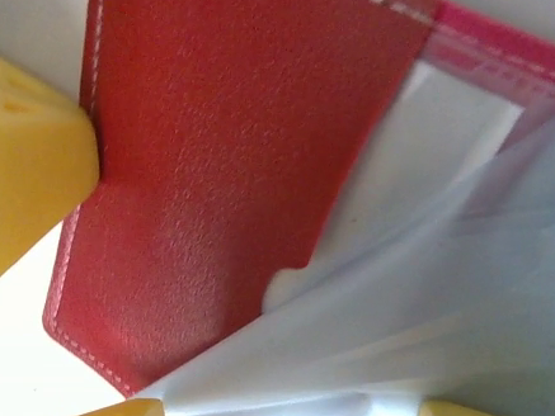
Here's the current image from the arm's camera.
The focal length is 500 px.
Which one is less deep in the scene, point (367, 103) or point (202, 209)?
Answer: point (367, 103)
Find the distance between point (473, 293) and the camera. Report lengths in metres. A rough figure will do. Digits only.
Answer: 0.08
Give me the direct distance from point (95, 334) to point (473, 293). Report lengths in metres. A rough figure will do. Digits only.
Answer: 0.09
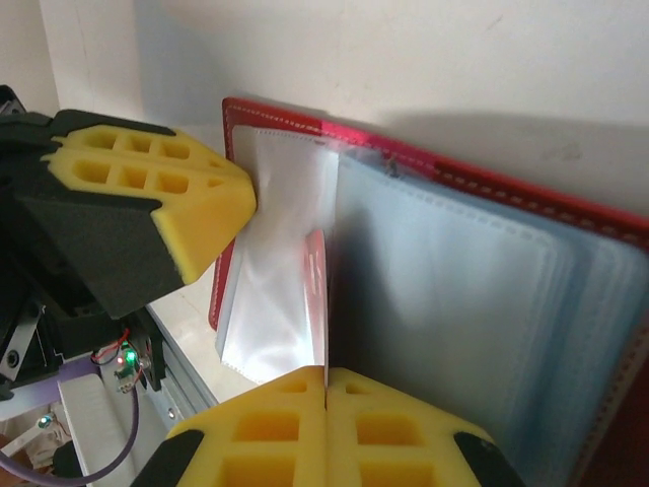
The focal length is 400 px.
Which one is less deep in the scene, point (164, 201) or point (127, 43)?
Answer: point (164, 201)
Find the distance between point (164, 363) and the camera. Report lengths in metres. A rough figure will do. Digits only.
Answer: 0.35
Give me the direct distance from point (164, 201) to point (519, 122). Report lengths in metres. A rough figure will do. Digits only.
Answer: 0.10
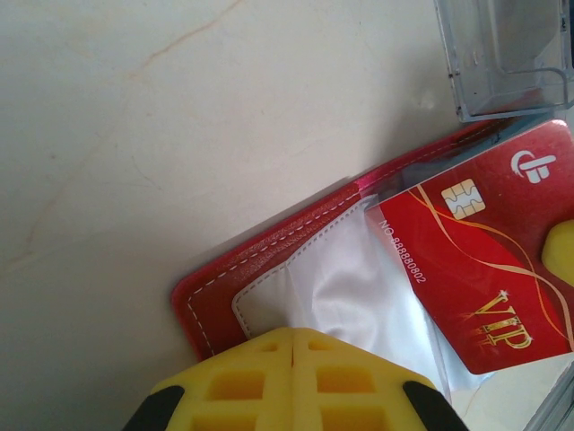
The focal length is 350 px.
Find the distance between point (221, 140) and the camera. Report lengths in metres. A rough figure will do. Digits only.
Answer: 0.08
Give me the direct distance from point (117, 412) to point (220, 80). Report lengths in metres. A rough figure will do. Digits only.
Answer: 0.08
